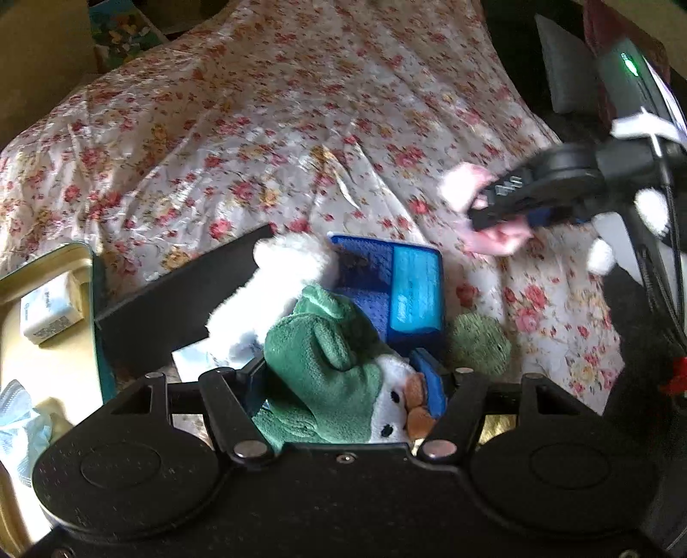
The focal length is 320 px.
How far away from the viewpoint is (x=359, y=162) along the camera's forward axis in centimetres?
37.1

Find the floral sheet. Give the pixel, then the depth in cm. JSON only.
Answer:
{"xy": [258, 129], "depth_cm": 40.1}

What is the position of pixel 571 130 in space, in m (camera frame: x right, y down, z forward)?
(0.649, -0.432, 0.683)

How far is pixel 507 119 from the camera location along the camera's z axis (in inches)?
20.49

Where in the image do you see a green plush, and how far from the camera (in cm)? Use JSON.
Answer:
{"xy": [326, 374], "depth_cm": 11.5}

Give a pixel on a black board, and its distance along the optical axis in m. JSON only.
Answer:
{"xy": [180, 301], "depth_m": 0.225}

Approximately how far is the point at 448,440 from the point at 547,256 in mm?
324

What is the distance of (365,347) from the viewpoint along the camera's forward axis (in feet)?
0.43

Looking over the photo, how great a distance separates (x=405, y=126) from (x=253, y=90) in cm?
27.3

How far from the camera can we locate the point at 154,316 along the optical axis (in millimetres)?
214

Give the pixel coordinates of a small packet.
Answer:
(52,309)

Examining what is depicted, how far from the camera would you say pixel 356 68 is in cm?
56.0

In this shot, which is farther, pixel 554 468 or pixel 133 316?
pixel 133 316

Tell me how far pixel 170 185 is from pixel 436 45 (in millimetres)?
684

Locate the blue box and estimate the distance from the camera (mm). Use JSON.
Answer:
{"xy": [387, 279], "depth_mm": 234}

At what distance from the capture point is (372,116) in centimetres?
44.7

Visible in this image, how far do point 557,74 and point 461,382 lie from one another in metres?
1.12

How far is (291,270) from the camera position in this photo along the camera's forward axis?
19.7 centimetres

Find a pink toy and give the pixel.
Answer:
(472, 202)

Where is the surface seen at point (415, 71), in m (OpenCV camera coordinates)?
(0.142, -0.430, 0.547)

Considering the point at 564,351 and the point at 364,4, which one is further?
the point at 364,4

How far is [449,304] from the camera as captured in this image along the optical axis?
285mm

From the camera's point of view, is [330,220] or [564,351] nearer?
[564,351]
